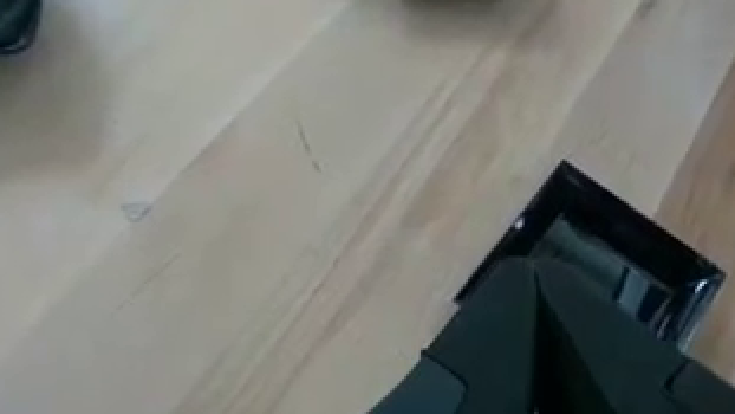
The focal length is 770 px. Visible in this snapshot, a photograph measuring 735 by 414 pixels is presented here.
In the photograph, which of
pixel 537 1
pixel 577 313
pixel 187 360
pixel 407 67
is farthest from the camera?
pixel 537 1

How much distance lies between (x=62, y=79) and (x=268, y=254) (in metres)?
0.092

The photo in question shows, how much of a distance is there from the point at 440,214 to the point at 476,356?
174 millimetres

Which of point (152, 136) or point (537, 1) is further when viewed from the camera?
point (537, 1)

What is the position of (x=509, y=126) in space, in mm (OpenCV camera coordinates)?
(50, -28, 265)

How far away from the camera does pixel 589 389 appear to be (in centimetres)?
7.3

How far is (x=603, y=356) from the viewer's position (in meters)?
0.074

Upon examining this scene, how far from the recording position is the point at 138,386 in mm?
217

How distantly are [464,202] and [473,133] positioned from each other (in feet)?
0.091

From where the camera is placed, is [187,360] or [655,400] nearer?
[655,400]

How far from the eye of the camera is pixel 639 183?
10.16 inches

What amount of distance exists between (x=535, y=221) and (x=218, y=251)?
0.317 ft

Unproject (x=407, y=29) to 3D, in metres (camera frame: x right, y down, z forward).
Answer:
(0.015, -0.066, 0.282)

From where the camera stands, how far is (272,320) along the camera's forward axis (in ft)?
0.747

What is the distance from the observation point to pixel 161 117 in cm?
25.7

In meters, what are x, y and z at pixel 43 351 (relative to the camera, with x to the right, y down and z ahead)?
(-0.085, 0.038, 0.220)

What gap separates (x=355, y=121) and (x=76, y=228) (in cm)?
9.1

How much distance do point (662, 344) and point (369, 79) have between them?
0.669 feet

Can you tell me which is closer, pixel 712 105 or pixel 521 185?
pixel 521 185

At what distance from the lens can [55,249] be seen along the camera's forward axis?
0.233m

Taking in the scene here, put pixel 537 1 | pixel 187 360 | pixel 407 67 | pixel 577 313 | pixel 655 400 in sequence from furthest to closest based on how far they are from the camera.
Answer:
pixel 537 1
pixel 407 67
pixel 187 360
pixel 577 313
pixel 655 400

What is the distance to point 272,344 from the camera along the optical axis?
0.736ft

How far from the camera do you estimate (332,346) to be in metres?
0.225
